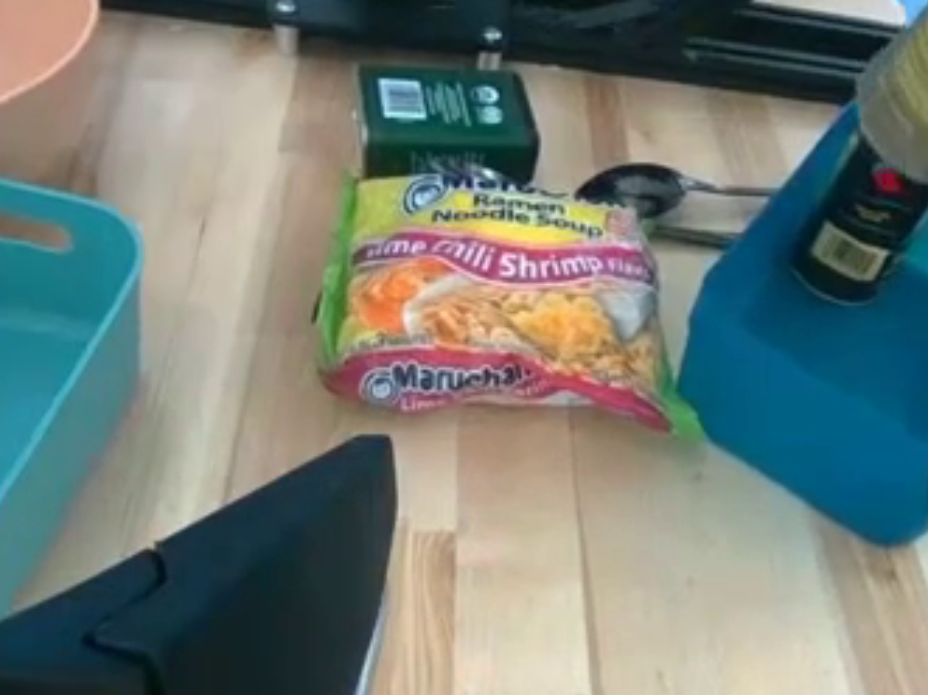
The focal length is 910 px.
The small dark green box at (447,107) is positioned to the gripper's left.
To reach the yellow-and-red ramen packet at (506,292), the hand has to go left.
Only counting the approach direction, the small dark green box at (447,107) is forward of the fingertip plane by 33.8 cm.
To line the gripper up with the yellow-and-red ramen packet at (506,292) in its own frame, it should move 4.6 cm to the left and 5.4 cm down.
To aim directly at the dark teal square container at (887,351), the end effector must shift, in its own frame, down.
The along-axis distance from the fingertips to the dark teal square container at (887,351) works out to 29.9 cm.
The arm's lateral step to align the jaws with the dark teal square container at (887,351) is 12.5 cm to the right.
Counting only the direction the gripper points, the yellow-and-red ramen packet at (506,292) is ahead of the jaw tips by 23.0 cm.
